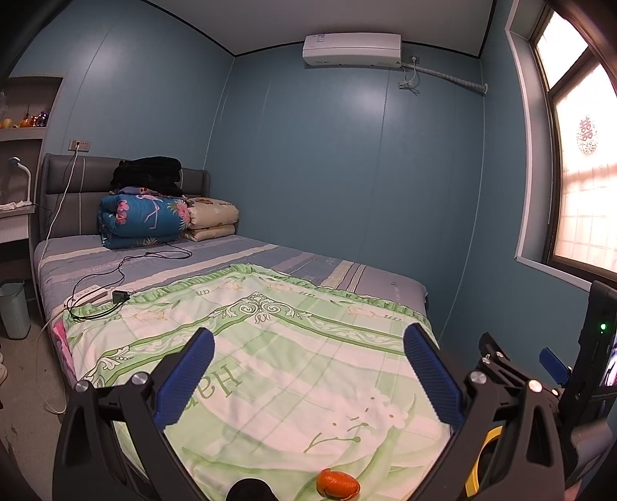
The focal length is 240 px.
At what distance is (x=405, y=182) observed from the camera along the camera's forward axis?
165.5 centimetres

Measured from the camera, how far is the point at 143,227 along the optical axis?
1.214 metres

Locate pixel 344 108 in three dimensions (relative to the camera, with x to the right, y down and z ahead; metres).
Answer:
(0.309, -1.324, 1.721)

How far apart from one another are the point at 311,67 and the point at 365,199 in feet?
4.838

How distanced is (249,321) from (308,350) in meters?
0.210

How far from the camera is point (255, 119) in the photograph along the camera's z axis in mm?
2050

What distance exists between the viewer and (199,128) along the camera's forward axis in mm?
2106

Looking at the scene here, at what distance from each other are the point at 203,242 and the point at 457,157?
2.126m

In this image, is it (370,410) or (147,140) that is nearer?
(370,410)

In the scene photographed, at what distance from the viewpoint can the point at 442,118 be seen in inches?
56.20

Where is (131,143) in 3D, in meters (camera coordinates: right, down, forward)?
(-1.558, -1.044, 1.448)

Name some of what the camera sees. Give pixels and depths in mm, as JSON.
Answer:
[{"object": "quilt", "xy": [278, 347], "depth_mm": 594}]

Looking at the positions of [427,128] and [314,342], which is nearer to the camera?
[314,342]

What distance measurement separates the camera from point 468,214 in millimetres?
1492

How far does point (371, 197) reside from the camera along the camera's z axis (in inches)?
69.89

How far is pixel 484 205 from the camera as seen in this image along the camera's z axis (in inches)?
51.79

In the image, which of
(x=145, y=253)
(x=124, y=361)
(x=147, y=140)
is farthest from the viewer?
(x=147, y=140)

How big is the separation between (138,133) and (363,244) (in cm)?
223.3
